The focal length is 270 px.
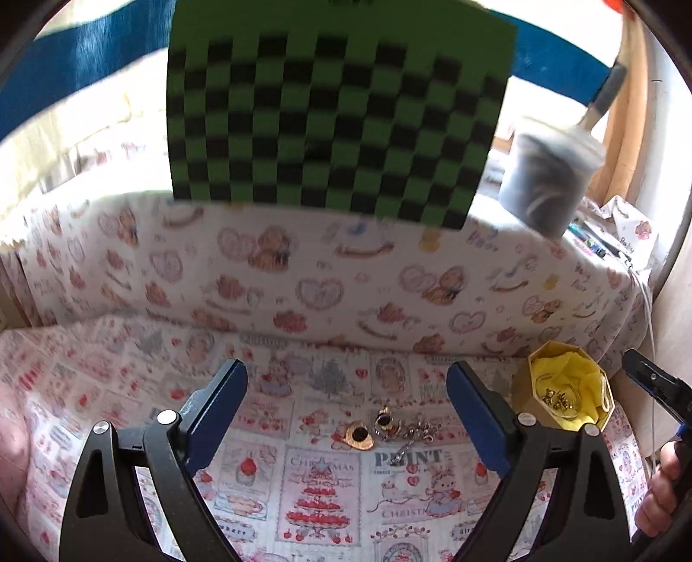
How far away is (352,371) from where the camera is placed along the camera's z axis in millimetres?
221

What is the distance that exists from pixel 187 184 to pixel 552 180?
25.8 cm

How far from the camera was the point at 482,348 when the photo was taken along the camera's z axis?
24.5 cm

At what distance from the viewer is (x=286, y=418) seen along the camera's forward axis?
0.18m

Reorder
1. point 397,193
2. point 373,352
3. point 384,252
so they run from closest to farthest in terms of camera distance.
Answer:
point 397,193 → point 384,252 → point 373,352

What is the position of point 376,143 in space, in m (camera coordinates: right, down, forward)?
(0.015, -0.068, 0.110)

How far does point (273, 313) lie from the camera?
214mm

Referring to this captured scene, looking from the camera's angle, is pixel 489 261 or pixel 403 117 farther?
pixel 489 261

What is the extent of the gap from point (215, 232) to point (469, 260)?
18.2 cm

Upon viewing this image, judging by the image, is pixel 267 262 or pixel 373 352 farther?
pixel 373 352

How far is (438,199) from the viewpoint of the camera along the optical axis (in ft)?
0.42

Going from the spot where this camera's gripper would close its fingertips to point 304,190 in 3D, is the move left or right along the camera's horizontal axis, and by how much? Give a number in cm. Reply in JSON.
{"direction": "left", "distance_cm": 2.0}

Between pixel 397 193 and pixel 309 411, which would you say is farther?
pixel 309 411

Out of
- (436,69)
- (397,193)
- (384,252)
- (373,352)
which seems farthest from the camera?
(373,352)

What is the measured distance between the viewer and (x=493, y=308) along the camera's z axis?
0.21 m

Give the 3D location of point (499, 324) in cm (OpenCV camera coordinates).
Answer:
(14.9, 3.5, 22.2)

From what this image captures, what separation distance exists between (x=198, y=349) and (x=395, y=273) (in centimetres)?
18.0

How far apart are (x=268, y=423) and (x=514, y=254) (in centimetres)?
22.4

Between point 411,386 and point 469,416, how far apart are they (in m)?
0.14

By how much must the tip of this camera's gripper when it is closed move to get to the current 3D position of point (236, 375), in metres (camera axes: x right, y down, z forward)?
(-0.043, 0.001, -0.033)

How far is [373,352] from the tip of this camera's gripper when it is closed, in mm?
113

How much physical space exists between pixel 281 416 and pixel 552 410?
0.25 meters

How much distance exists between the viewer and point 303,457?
6.15 inches

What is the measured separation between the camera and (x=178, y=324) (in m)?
0.22

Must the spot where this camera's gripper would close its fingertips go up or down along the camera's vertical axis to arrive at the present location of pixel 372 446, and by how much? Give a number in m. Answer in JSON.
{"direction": "down", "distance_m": 0.081}

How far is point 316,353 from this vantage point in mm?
228

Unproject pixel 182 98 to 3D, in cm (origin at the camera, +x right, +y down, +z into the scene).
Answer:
(-8.1, -9.5, 8.8)
